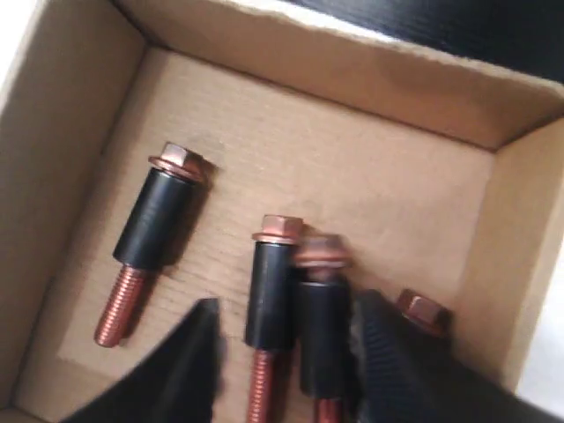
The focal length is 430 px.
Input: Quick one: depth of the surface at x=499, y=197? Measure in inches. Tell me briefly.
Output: Depth: 5.1 in.
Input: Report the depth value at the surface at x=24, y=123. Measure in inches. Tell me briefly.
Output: Estimated at 4.4 in.
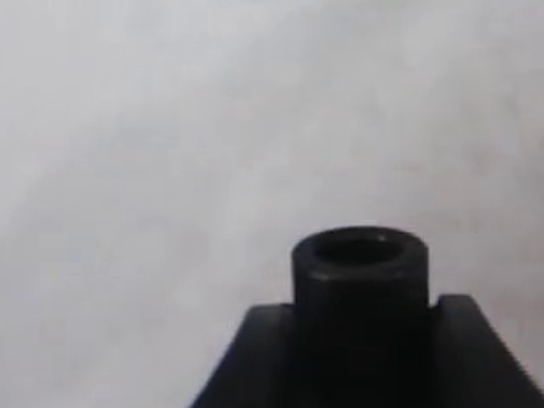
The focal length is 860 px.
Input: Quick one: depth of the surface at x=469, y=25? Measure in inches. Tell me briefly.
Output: Depth: 10.7 in.
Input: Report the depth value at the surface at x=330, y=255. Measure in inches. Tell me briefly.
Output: Estimated at 4.7 in.
